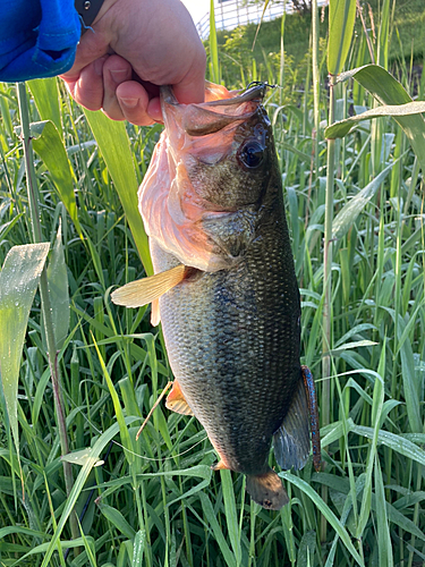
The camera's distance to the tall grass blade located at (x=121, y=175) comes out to 28.8 inches.
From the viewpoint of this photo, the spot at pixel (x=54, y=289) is 30.1 inches away.
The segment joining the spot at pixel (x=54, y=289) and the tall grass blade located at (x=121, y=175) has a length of 5.6 inches.
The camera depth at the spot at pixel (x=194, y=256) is 26.4 inches.
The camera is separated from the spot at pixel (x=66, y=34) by 24.1 inches.
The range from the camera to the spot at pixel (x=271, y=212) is 26.7 inches.
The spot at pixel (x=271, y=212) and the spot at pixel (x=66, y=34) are 9.4 inches apart.
